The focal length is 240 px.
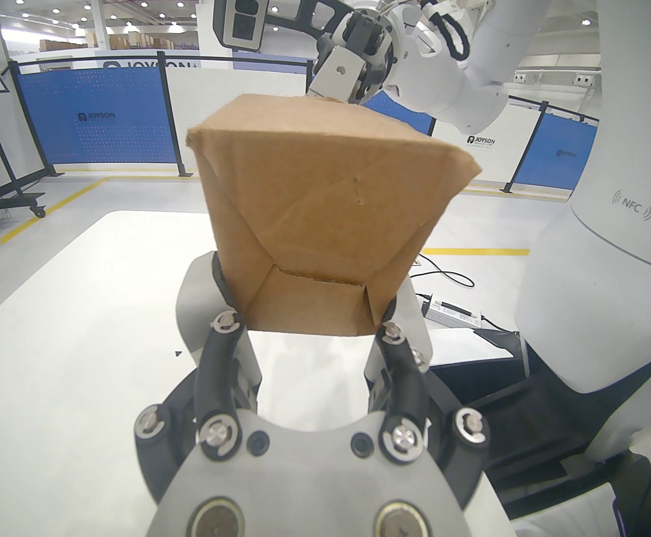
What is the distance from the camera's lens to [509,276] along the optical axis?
5.272 ft

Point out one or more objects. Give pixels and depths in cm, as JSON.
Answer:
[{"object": "carton", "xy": [326, 193], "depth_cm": 7.3}]

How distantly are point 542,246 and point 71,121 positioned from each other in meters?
3.845

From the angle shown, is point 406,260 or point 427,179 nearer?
point 427,179

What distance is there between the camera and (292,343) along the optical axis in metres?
0.327

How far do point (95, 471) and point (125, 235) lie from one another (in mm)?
448

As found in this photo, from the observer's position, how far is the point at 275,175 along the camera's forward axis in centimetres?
7.0

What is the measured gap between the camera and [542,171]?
3.159 metres

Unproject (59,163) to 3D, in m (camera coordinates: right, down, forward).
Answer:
(-2.902, -1.261, 2.581)

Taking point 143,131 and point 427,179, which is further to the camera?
point 143,131

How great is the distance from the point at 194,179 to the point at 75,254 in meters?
2.700

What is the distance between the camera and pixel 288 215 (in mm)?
78

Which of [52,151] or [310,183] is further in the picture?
[52,151]

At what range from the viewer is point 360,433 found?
0.204 ft

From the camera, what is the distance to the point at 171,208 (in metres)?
2.082

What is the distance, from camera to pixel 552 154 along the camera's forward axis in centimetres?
302.5

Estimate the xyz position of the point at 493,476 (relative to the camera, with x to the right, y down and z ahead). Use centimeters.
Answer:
(39.8, 44.4, 48.7)

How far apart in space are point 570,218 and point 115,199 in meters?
2.908
